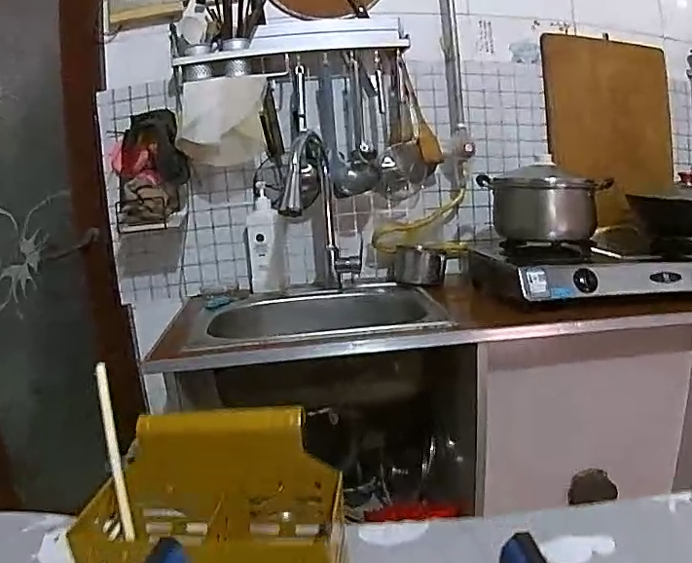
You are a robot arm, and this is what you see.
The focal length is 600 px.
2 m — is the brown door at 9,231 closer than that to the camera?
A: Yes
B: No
A

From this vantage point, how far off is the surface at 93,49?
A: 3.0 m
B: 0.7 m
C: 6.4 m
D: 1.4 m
D

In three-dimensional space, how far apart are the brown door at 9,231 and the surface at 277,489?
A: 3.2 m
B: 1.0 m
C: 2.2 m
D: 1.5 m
D

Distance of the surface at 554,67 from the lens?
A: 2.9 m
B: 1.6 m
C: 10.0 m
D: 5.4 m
B

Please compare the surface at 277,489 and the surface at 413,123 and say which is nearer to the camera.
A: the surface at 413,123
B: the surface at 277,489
B

